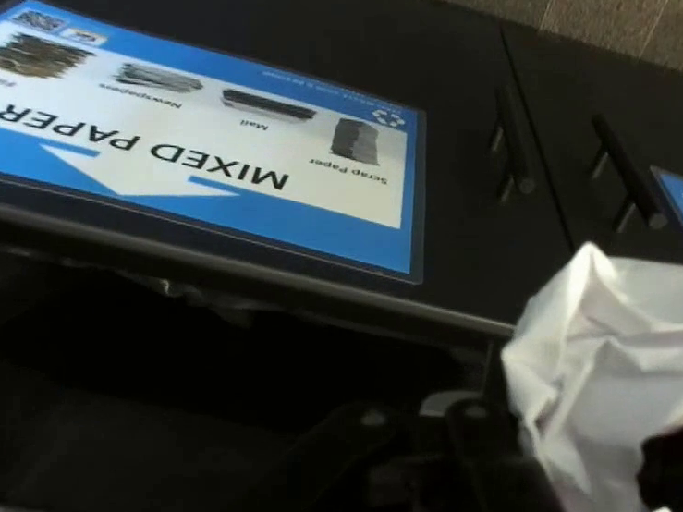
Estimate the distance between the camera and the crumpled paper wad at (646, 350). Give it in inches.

4.8 inches

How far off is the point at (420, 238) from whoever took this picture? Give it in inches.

14.0 inches

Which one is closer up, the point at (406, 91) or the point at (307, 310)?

the point at (307, 310)

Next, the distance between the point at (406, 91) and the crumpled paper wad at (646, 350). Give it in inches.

17.3 inches

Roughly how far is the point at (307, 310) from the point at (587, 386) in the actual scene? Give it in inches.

8.0 inches

